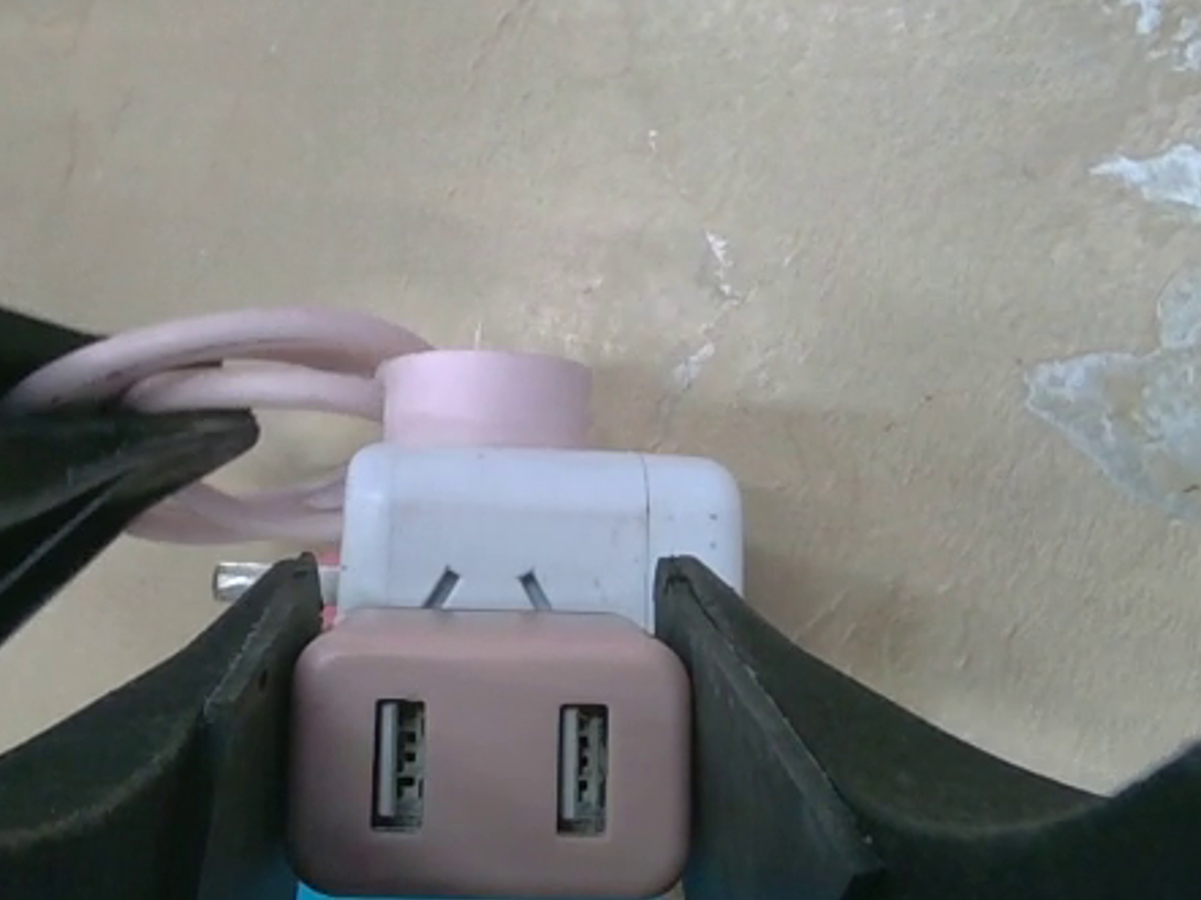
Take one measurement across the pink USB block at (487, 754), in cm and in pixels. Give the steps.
Physical span: about 3.8 cm
Edge pixels: (291, 751), (688, 759)
Span in pixels = sqrt((688 - 291)^2 + (759 - 751)^2) = 397 px
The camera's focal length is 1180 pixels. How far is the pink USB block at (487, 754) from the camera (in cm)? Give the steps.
Depth = focal length * physical span / span in pixels = 1180 * 3.8 / 397 = 11.3 cm
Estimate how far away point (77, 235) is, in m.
0.36
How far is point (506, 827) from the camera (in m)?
0.11
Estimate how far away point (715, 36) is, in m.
0.24
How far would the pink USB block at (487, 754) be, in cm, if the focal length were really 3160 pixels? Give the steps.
Depth = focal length * physical span / span in pixels = 3160 * 3.8 / 397 = 30.2 cm
